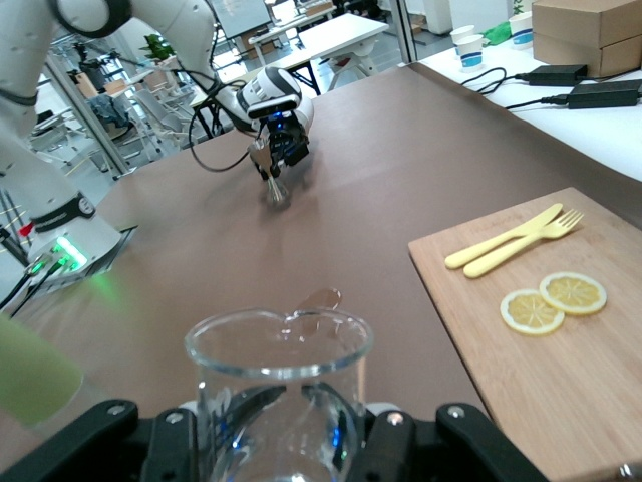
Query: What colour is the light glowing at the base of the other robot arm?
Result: Green
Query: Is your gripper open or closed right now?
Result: Closed around something
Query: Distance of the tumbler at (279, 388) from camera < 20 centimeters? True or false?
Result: true
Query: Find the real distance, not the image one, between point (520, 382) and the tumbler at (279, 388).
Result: 31.2 centimeters
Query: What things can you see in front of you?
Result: I can see a clear glass, a wooden board with a yellow knife, a yellow fork and two lemon slices, another robot arm, paper cups, black power adapters and a cardboard box.
